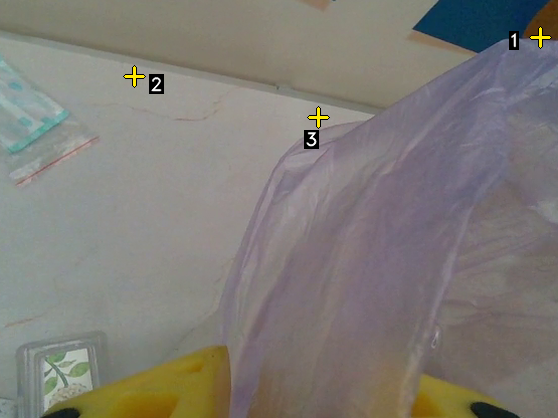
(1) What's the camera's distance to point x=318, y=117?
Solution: The range from the camera to point x=318, y=117 is 56.0 cm.
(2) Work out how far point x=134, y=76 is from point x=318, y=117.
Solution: Point x=134, y=76 and point x=318, y=117 are 24.9 cm apart.
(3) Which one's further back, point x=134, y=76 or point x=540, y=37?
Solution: Looking at point x=134, y=76 and point x=540, y=37, the one further back is point x=540, y=37.
